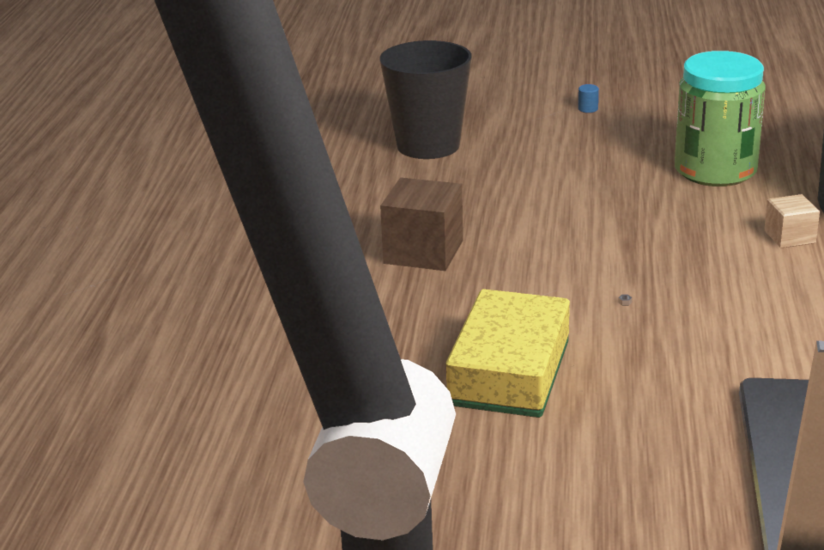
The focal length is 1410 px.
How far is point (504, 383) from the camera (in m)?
1.009
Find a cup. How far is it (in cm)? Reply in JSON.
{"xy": [427, 95], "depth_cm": 136.1}
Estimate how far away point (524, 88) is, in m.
1.557
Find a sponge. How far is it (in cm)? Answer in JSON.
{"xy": [508, 352], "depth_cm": 102.2}
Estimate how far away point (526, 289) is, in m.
1.176
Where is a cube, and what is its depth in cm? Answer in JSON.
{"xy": [421, 223], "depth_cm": 119.1}
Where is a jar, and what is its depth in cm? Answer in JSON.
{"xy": [719, 118], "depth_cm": 128.9}
